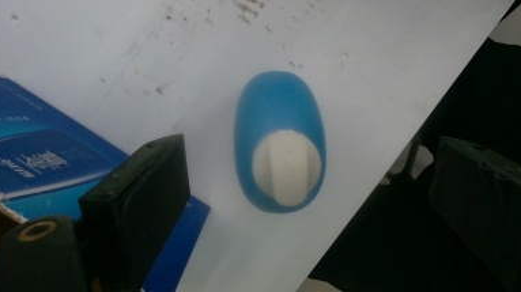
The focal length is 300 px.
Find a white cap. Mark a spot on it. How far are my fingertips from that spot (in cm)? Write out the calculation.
Where the fingertips would meet: pixel (304, 148), depth ≈ 11.4 cm
White cap: pixel (286, 159), depth ≈ 13.0 cm
Ahead = object depth − fingertip depth = 13.0 − 11.4 = 1.6 cm
Right of the fingertips ≈ -0.6 cm
Down from the fingertips ≈ 0.6 cm
Distance = √(ahead² + right² + down²) = √(1.6² + (-0.6)² + 0.6²) = 1.8 cm
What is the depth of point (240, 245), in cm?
33.7
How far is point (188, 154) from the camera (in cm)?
32.1
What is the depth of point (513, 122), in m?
0.414
